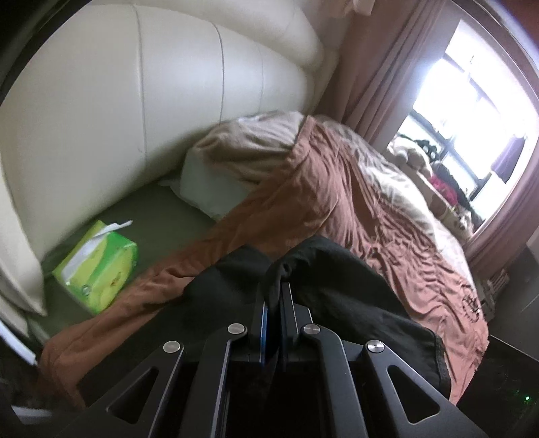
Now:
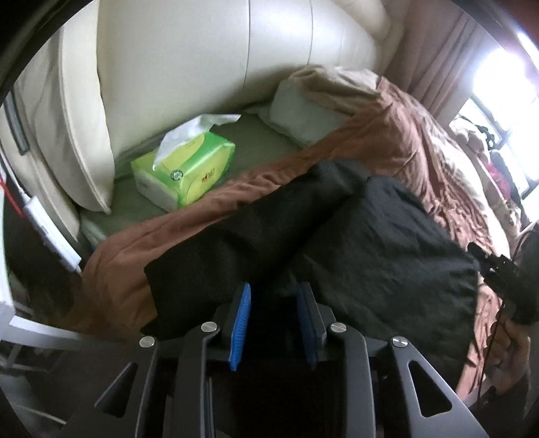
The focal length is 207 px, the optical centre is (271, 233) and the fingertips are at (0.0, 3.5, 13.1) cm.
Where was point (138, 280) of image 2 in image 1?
[78, 381]
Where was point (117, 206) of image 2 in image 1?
[51, 307]
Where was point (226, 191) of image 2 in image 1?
[134, 293]
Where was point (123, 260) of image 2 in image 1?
[65, 361]
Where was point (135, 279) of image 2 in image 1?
[77, 379]
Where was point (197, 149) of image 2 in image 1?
[100, 258]
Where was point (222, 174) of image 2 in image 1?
[131, 271]
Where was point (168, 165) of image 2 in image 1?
[78, 280]
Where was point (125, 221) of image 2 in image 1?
[60, 322]
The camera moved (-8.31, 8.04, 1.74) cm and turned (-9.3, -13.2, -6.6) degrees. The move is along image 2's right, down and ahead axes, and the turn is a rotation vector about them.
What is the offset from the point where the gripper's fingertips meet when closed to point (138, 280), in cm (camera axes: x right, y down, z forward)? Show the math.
In image 1: (78, 381)
Lens distortion: too large to triangulate
Estimated depth ≈ 18.1 cm
Right of the camera ≈ -14.0 cm
Down from the camera ≈ 5.0 cm
Offset = (right, down, depth) - fingertips = (-14.0, 5.0, 18.1) - (0.0, 3.5, 13.1) = (-14.0, 1.5, 5.0) cm
Between the fingers? no
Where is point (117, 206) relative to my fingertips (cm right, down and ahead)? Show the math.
In image 1: (51, 307)
Lens distortion: too large to triangulate
Estimated depth ≈ 22.7 cm
Right of the camera ≈ -21.3 cm
Down from the camera ≈ -3.8 cm
Offset = (right, down, depth) - fingertips = (-21.3, -3.8, 22.7) - (0.0, 3.5, 13.1) = (-21.3, -7.3, 9.6) cm
Between the fingers? no
